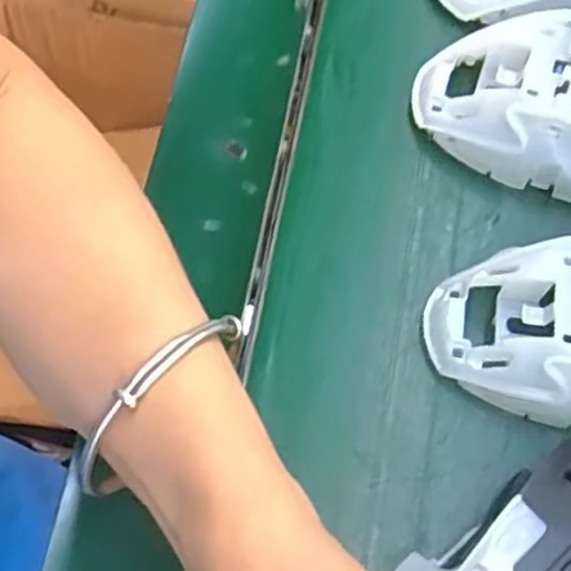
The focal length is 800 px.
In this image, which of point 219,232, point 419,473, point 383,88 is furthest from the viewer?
point 383,88

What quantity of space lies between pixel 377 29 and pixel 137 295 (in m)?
0.192

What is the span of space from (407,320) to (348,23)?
150 mm

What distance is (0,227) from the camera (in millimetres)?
263

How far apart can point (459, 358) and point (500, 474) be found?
43mm

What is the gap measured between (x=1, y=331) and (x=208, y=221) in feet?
0.301

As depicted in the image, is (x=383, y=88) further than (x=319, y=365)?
Yes

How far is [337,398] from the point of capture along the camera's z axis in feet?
0.945

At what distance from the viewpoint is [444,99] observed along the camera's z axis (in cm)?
32.8

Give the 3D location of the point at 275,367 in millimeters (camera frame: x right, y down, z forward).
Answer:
(-4, 31, 299)

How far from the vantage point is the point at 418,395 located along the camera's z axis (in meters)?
0.290

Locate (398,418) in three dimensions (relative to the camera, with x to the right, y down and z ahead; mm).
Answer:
(41, 48, 285)

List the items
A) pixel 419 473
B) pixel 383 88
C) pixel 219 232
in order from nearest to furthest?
1. pixel 419 473
2. pixel 219 232
3. pixel 383 88

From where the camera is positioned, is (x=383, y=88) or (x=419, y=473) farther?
(x=383, y=88)

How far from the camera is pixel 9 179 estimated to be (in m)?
0.268

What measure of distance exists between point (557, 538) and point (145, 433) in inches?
5.01

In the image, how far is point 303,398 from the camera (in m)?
0.290

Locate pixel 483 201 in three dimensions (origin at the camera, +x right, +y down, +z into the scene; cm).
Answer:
(8.0, -3.3, 32.7)

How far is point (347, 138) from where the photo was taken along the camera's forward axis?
1.151 ft

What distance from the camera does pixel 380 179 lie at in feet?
1.102

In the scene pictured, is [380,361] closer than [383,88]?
Yes

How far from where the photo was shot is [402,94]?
0.348 m

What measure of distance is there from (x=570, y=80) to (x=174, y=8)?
0.571 meters
